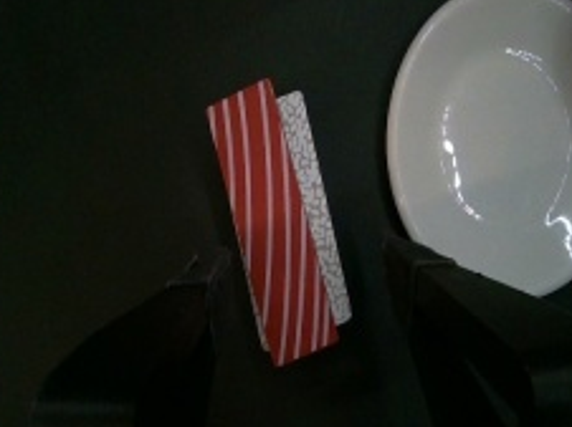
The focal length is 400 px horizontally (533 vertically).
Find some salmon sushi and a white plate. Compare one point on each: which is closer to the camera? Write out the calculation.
Salmon sushi: pixel (279, 221), depth: about 14.7 cm
White plate: pixel (507, 132), depth: about 17.0 cm
Depths: 14.7 < 17.0
Closer to the camera: salmon sushi
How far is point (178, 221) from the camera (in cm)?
17.5
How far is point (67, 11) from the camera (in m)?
0.181
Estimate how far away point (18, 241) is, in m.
0.177
